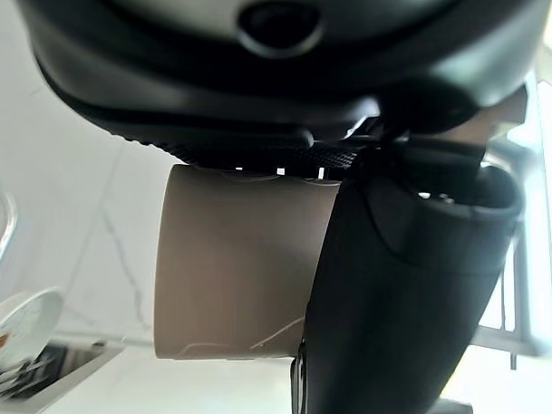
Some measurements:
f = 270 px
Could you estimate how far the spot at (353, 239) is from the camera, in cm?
I'd say 6cm.
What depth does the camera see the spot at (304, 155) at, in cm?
Maybe 8cm.
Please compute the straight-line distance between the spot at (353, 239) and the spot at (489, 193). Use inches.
Somewhere around 1in.
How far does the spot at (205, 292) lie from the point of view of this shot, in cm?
Close to 9cm.
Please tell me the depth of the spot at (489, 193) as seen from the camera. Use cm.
The camera is 5cm from the spot at (489, 193).
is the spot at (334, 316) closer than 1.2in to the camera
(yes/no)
no
